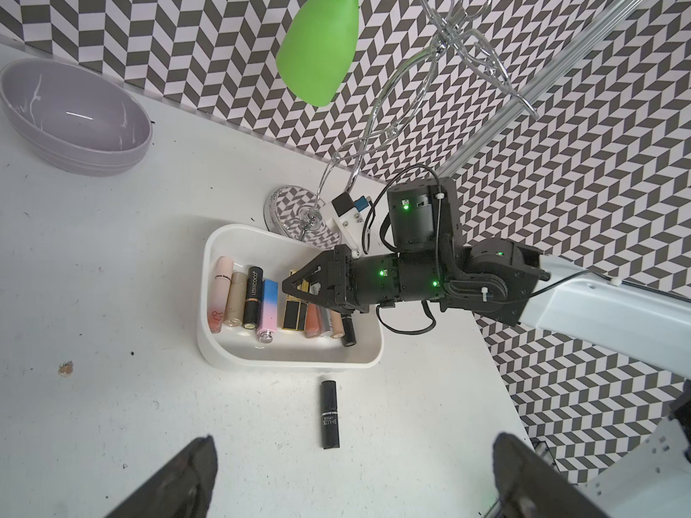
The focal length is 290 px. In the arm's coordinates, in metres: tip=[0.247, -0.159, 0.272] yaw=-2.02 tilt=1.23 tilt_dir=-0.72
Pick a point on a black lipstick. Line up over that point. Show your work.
Black lipstick: pixel (329, 414)
Spot straight below the gripper: (167, 496)
Offset right in the picture ≈ 0.162 m
Offset up in the picture ≈ 0.086 m
Picture right, in the arm's axes = (cos(yaw), sin(yaw)) = (cos(-2.02), sin(-2.02)) = (-0.434, -0.901)
Picture up, in the arm's axes = (-sin(yaw), cos(yaw)) = (0.901, -0.434)
Move = offset right × picture right + offset up × picture up = 0.162 × (-0.434, -0.901) + 0.086 × (0.901, -0.434) = (0.007, -0.183) m
New position = tip + move = (0.247, -0.159) + (0.007, -0.183) = (0.254, -0.342) m
Length of the move = √(0.007² + (-0.183)²) = 0.183 m
Already lined up (within 0.02 m)? 0.183 ≥ 0.02, so no
